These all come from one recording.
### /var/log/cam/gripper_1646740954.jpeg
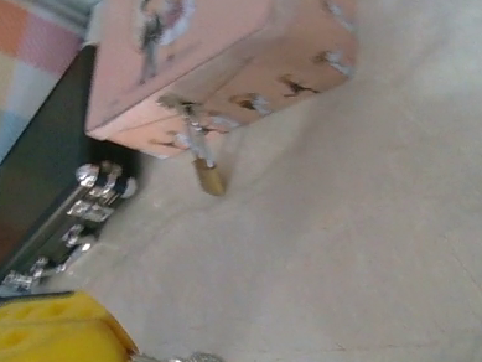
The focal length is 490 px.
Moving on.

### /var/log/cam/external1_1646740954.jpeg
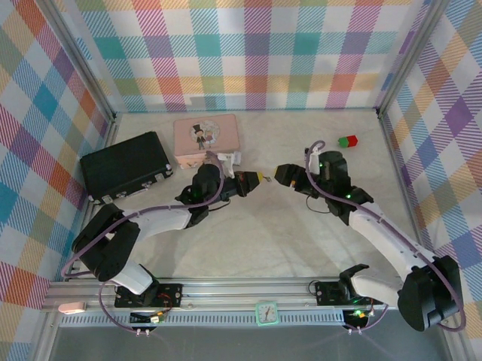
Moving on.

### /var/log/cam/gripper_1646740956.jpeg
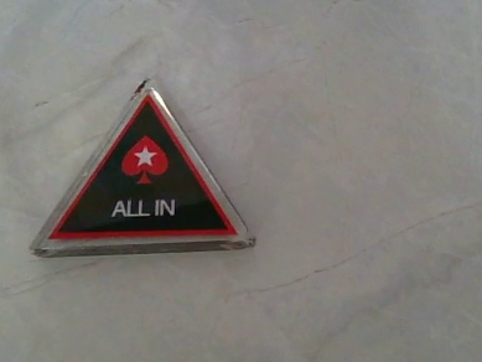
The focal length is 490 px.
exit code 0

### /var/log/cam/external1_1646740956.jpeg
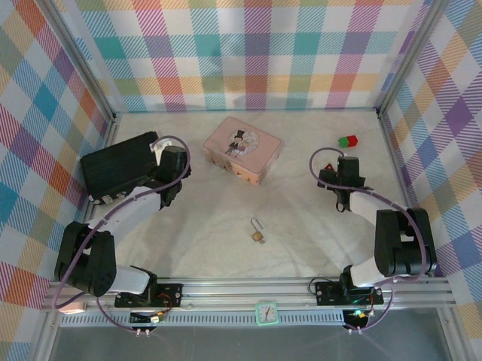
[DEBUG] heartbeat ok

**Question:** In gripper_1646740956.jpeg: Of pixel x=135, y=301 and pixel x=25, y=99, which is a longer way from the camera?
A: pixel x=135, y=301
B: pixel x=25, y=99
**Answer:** B

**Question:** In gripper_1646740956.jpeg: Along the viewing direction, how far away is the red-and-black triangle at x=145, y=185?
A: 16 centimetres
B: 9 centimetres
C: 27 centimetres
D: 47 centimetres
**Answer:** A

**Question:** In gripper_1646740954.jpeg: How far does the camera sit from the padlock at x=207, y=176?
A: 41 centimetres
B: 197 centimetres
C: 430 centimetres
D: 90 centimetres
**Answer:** A

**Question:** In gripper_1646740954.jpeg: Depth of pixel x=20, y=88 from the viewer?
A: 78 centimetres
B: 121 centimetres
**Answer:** A

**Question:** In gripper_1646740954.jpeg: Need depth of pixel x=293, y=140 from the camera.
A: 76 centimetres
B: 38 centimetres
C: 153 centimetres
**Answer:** B

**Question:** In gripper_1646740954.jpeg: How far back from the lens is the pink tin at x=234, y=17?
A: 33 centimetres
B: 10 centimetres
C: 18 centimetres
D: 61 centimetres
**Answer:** A

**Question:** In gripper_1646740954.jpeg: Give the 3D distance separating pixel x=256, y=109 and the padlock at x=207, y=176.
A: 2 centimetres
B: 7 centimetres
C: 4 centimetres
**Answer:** B

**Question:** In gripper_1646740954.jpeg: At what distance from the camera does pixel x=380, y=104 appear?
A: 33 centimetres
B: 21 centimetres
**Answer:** A

